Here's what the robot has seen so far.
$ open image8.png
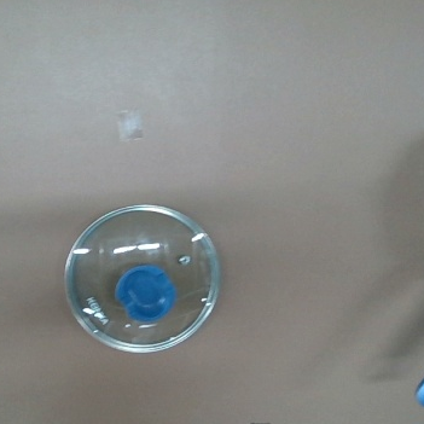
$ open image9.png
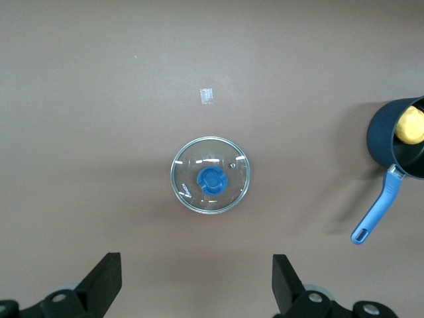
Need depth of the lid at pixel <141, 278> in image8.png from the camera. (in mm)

The lid at pixel <141, 278> in image8.png sits about 479 millimetres away.

